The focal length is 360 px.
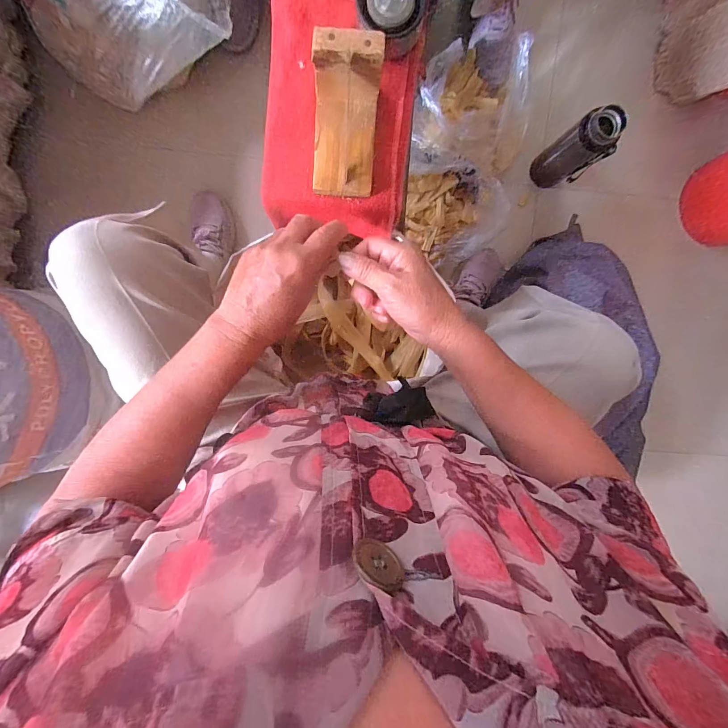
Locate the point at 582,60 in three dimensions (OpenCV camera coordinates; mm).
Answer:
(450, -625, 734)

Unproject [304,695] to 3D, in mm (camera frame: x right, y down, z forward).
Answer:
(-23, 126, 136)

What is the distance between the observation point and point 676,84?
0.72 m

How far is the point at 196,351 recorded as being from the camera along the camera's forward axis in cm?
30.3

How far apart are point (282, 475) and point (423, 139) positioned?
0.72 m

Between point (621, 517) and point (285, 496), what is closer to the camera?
point (285, 496)

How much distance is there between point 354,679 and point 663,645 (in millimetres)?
164

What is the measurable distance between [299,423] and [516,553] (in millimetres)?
173

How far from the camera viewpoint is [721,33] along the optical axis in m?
0.63

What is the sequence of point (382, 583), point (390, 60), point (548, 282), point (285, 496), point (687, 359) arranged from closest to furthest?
point (382, 583) → point (285, 496) → point (390, 60) → point (548, 282) → point (687, 359)

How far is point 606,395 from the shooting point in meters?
0.38

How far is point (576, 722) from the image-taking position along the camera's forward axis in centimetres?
13.4

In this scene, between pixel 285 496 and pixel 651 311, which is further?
pixel 651 311

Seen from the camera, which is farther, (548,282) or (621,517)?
(548,282)

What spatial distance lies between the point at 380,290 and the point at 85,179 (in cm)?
89.3

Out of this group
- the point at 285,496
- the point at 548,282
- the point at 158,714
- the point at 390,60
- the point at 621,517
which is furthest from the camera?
the point at 548,282

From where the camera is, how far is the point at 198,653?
0.15 m

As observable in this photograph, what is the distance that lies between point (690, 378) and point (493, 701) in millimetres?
1245

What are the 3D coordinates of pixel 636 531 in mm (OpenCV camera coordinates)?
(199, 122, 261)

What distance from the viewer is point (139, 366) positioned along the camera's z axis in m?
0.38

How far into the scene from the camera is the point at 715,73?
0.66 metres

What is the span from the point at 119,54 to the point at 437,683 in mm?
883

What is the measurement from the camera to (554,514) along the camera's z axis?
0.852ft
